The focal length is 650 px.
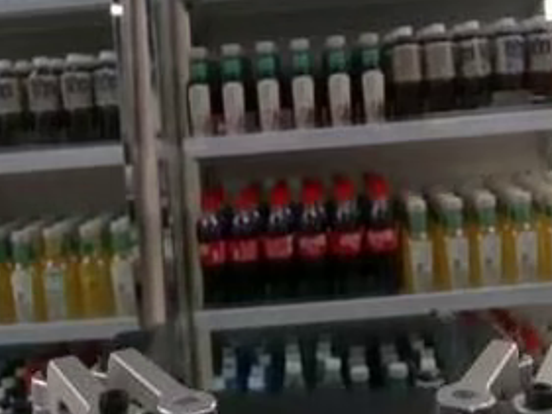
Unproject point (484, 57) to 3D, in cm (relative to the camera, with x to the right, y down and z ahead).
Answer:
(43.2, -30.9, 133.0)

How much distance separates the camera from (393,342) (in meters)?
1.525

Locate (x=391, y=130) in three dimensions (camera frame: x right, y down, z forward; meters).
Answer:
(0.236, -0.156, 1.315)

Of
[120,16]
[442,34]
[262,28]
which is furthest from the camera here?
[262,28]

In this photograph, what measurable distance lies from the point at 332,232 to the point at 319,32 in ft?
1.884

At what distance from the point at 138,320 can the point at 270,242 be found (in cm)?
30.8

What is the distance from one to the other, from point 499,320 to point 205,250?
68.5 cm

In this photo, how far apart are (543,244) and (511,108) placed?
0.947ft

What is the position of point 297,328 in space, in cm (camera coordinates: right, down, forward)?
(5.2, 28.8, 155.6)

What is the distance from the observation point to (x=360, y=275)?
4.469ft

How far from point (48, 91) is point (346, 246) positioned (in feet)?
2.314

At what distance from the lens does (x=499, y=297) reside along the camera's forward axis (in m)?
1.304

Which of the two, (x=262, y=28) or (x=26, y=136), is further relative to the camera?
(x=262, y=28)

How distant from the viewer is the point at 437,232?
4.401ft

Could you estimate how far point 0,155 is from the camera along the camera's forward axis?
134.3 centimetres

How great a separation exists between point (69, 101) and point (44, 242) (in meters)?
0.304

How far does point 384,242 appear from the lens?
1335 millimetres

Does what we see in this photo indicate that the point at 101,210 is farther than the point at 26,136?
Yes

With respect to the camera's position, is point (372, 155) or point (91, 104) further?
point (372, 155)

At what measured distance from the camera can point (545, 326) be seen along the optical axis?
1.460 m

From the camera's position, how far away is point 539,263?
52.13 inches

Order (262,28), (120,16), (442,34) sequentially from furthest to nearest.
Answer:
(262,28) > (442,34) > (120,16)

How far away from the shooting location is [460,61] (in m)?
1.338
